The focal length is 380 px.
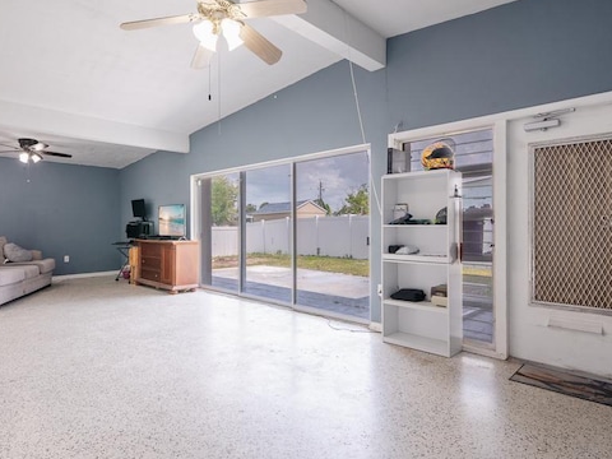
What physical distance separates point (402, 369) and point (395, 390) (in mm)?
430

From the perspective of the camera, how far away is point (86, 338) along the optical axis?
3.60 meters

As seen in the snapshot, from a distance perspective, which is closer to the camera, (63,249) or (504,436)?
(504,436)

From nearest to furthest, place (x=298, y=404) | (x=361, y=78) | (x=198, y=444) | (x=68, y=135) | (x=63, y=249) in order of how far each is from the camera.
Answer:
1. (x=198, y=444)
2. (x=298, y=404)
3. (x=361, y=78)
4. (x=68, y=135)
5. (x=63, y=249)

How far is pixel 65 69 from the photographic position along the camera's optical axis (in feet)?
12.8

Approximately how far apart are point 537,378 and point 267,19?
3.76 m

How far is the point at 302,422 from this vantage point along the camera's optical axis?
2221 mm

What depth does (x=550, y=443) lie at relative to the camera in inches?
84.3

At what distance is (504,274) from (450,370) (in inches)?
36.6

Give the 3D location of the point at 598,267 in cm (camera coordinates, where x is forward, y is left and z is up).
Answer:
(305, -215, -28)

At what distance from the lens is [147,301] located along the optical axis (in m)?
5.41

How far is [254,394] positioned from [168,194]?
5.35 metres

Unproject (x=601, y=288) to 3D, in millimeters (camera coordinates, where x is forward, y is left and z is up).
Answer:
(3035, -2155, -433)

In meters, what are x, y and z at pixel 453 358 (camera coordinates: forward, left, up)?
(3.38, -1.23, -1.10)

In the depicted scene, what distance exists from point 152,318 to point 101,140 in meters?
2.87

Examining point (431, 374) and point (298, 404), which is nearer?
point (298, 404)

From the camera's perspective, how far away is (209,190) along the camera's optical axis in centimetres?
666

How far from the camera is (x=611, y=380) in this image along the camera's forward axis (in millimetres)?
2957

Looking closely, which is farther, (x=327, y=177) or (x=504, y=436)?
(x=327, y=177)

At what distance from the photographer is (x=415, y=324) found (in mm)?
3892

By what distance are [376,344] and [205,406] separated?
1849 millimetres

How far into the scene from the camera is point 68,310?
474cm

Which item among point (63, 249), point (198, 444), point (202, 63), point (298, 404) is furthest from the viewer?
point (63, 249)
